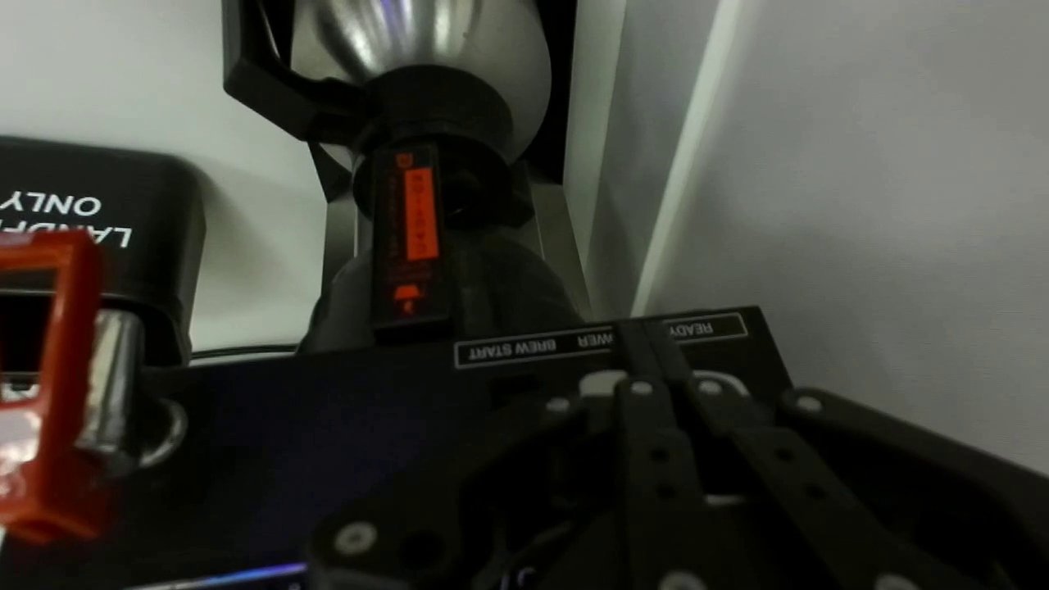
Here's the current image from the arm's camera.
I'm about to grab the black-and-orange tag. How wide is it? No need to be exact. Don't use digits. Two centimetres.
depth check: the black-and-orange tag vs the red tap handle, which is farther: The black-and-orange tag.
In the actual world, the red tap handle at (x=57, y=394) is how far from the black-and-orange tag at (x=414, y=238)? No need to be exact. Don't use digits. Eleven centimetres.
